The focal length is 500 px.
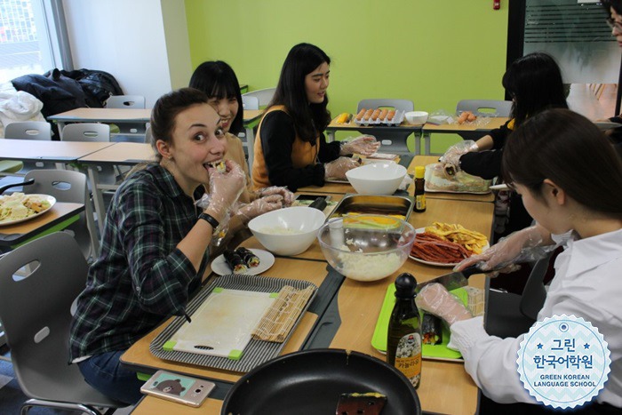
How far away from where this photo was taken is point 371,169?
2.51 meters

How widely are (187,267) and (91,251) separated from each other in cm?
174

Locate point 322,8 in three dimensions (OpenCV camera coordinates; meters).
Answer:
(0.12, -2.19, 5.49)

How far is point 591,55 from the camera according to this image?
192 inches

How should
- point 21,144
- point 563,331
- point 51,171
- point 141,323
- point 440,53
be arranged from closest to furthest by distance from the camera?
point 563,331, point 141,323, point 51,171, point 21,144, point 440,53

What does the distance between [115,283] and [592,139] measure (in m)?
1.35

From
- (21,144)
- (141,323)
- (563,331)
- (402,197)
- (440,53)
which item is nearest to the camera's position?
(563,331)

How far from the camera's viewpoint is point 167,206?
5.18ft

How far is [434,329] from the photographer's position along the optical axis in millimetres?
1272

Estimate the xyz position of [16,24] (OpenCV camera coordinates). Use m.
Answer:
(-3.36, -2.09, 5.69)

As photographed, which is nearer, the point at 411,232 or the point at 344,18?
the point at 411,232

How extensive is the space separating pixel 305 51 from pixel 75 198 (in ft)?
4.95

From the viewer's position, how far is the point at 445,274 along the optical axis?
1566 mm

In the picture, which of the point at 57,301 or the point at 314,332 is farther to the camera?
the point at 57,301

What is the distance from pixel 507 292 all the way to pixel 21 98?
4.99m

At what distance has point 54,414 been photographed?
218cm

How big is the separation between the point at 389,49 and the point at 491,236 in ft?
12.9

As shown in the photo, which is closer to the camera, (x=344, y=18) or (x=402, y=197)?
(x=402, y=197)

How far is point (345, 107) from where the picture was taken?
227 inches

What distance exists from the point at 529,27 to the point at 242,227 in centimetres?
422

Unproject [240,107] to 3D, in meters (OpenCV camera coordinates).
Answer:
(-0.34, -0.48, 2.38)

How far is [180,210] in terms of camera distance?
1.63 metres

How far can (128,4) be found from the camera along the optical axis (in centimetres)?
572
